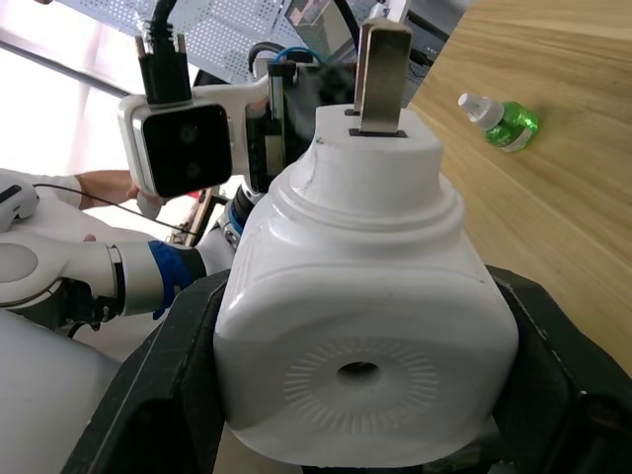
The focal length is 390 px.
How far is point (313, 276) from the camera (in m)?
0.062
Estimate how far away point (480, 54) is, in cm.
51.8
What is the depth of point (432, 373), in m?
0.071
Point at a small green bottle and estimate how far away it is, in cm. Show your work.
Position in the image: (508, 123)
Endpoints: (459, 98), (533, 138)
Apparent size = √((533 - 459)² + (138 - 98)²) = 84 px
Real size ≈ 8.3 cm
Depth = focal length · real size / apparent size = 390 · 8.3 / 84 = 38.5 cm
